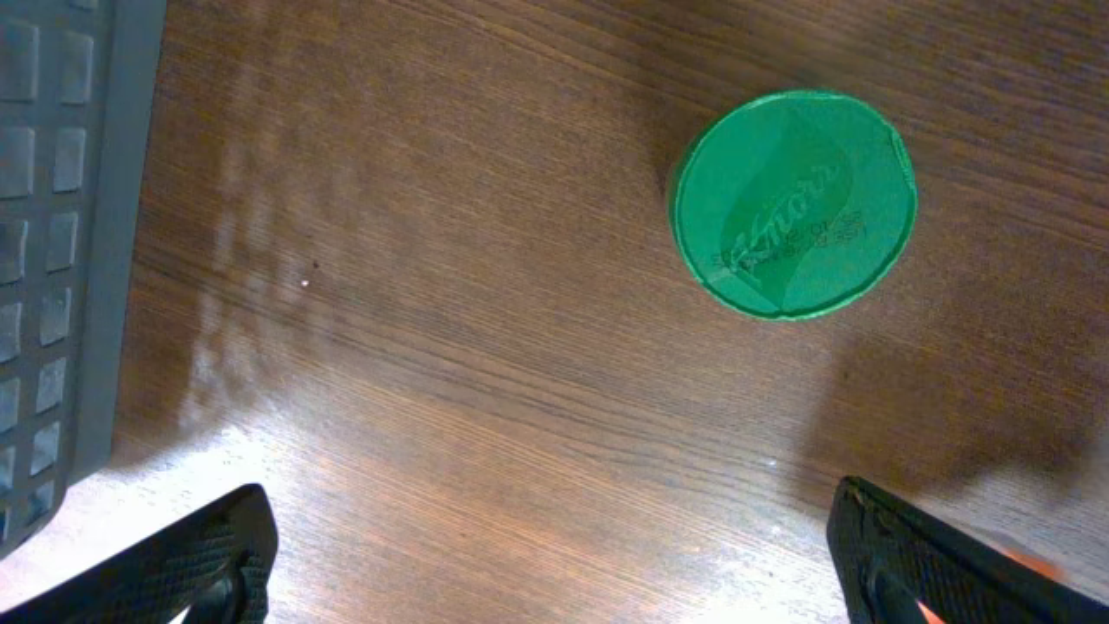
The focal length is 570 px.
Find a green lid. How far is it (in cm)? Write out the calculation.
Position in the image: (791, 184)
Edges: (745, 105), (845, 304)
Size in the image = sqrt((845 - 745)^2 + (304 - 105)^2) = 223 px
Physical size: about 6.4 cm
Distance from the camera = focal length * physical size / size in the image = 570 * 6.4 / 223 = 16.4 cm
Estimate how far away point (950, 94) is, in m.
0.217
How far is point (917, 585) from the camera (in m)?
0.072
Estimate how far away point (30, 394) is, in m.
0.250
